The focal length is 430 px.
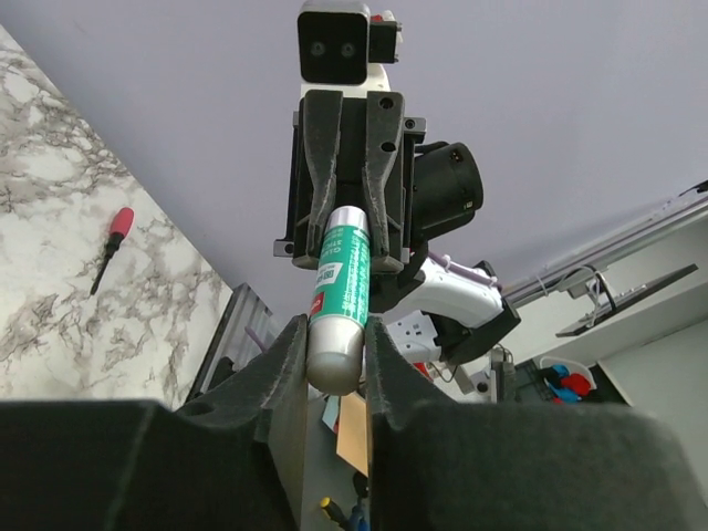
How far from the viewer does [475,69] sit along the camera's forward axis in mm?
673

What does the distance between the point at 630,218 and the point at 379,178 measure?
79.5 cm

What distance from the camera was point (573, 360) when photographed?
298.6 centimetres

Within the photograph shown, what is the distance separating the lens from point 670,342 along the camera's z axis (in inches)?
112.43

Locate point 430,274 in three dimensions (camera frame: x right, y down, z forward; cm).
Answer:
(7.4, 0.4, 43.7)

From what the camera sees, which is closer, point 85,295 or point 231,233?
point 85,295

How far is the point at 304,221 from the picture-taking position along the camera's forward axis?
0.236 metres

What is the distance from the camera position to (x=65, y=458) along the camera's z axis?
32mm

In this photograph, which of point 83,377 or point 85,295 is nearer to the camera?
point 83,377

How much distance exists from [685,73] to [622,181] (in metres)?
0.184

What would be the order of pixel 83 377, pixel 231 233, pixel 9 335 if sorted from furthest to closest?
pixel 231 233 > pixel 83 377 > pixel 9 335

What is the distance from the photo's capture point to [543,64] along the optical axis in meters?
0.669

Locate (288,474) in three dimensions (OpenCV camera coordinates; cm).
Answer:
(-1.3, 3.8, 8.0)

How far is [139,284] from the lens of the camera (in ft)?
2.019

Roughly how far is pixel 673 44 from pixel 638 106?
9.2cm

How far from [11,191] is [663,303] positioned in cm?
327.3

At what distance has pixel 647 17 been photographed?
0.635 m
